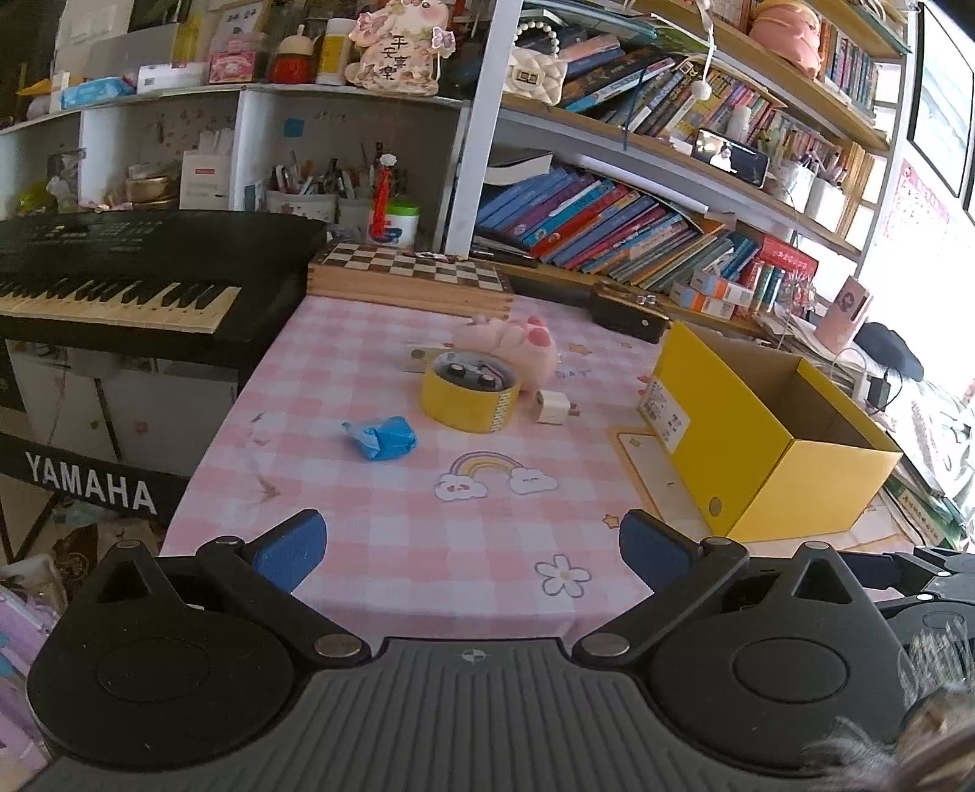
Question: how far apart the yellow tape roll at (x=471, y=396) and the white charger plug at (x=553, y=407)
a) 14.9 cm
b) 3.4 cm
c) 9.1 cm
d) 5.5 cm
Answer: c) 9.1 cm

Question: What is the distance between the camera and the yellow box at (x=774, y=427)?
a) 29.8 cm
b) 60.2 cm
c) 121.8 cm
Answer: a) 29.8 cm

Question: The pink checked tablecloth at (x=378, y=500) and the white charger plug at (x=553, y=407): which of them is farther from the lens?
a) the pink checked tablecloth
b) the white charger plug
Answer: b) the white charger plug

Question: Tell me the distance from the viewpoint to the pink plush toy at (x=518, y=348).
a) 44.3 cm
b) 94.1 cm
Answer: a) 44.3 cm

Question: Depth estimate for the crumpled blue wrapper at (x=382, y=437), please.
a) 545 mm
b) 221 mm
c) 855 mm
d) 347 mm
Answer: d) 347 mm

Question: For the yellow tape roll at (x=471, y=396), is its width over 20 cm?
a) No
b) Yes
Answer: a) No

